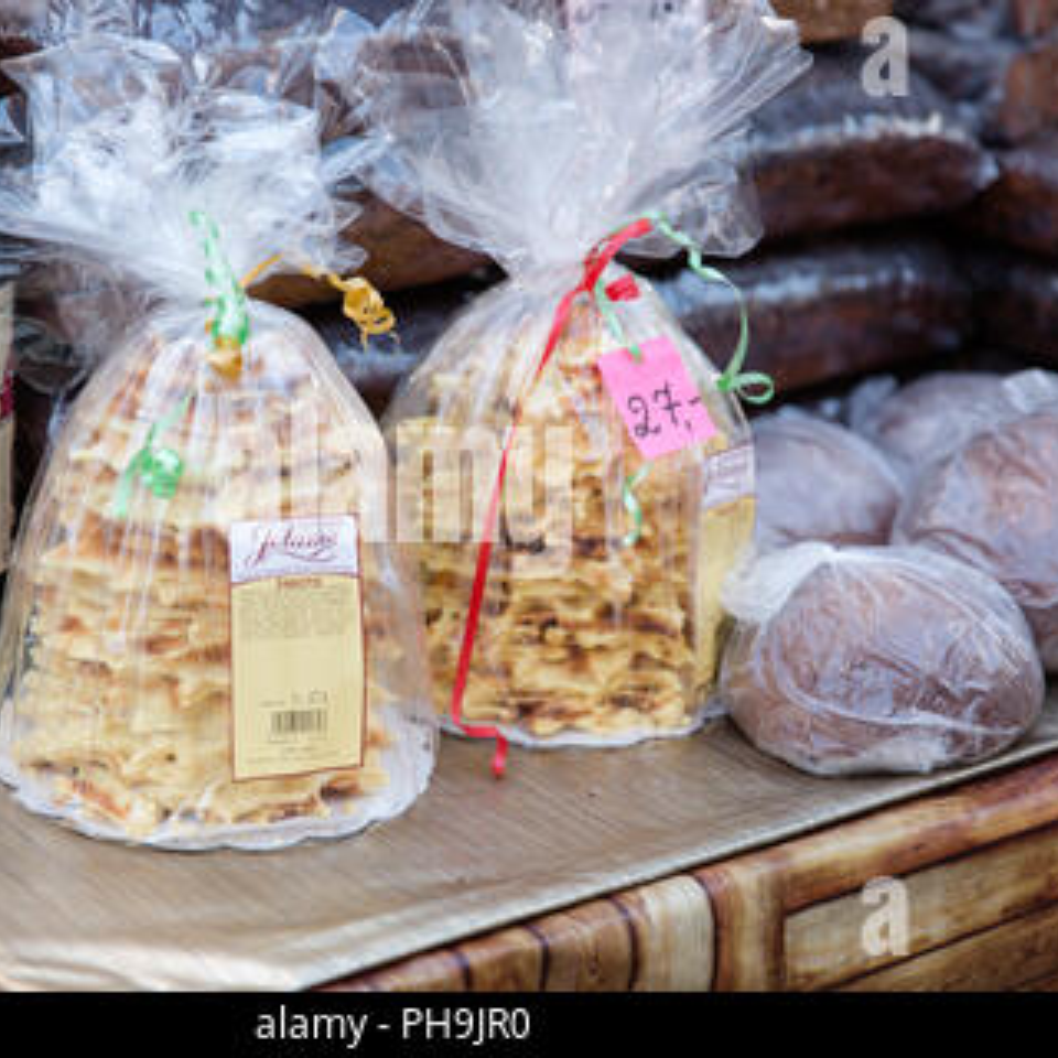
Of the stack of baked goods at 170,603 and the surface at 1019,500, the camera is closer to the stack of baked goods at 170,603.
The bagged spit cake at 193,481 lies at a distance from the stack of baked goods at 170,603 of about 0.2 feet.
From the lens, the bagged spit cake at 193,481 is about 4.2 feet away.
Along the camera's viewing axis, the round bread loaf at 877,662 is 4.5 feet out.
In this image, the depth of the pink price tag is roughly 4.6 feet.
